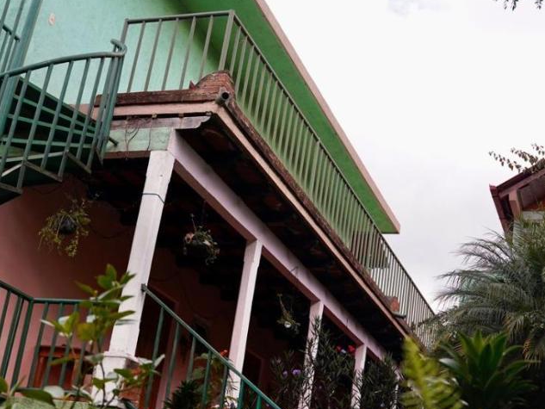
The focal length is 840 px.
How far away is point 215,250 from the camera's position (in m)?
8.82

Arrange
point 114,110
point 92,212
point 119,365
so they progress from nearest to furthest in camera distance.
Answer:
point 119,365
point 114,110
point 92,212

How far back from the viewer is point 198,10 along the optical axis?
465 inches

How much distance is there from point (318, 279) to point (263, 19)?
141 inches

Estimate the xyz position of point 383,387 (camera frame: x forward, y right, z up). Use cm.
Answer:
(1045, 140, -233)

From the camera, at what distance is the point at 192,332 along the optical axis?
21.6ft

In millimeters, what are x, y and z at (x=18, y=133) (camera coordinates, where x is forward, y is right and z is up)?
(7329, -2106, 585)

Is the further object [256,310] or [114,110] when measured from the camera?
[256,310]

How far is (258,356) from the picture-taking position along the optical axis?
41.7 ft

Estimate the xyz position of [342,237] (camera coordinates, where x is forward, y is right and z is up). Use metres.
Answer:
(11.12, 0.93, -0.44)

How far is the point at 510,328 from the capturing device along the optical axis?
12.1 metres

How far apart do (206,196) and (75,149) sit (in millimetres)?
1464

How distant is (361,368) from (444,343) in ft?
30.0

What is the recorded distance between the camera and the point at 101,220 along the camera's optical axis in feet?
31.6

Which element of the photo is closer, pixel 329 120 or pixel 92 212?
pixel 92 212

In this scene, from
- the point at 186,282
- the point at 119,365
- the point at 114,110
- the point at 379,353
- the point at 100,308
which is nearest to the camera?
the point at 100,308

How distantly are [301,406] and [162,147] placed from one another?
3924mm

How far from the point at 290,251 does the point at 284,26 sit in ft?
12.5

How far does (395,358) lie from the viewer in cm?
1409

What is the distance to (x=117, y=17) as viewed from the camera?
1020 cm

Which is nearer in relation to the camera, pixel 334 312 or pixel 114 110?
pixel 114 110

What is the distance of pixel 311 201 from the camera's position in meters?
9.48

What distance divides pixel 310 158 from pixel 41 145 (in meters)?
3.89
